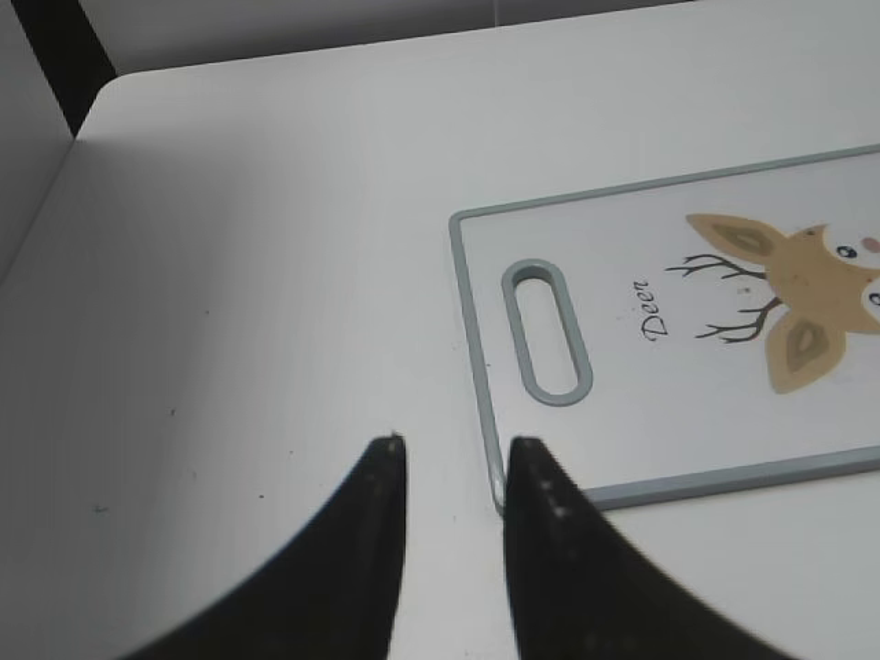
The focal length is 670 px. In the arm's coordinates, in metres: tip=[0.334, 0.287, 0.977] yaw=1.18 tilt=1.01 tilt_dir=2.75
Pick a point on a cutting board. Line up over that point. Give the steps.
Cutting board: pixel (660, 454)
Spot straight below the gripper: below the image
Gap right in the image ≈ 0.110 m
Gap up in the image ≈ 0.110 m
Image right, in the arm's axes = (cos(yaw), sin(yaw)) = (cos(1.18), sin(1.18)) = (0.381, 0.925)
Image up, in the arm's axes = (-sin(yaw), cos(yaw)) = (-0.925, 0.381)
Move = gap right × image right + gap up × image up = 0.110 × (0.381, 0.925) + 0.110 × (-0.925, 0.381) = (-0.060, 0.144) m
Goal = tip + move = (0.334, 0.287) + (-0.060, 0.144) = (0.274, 0.431) m
Length of the move = √((-0.060)² + 0.144²) = 0.156 m
Lined up before moving (within 0.02 m)? 0.156 ≥ 0.02, so no
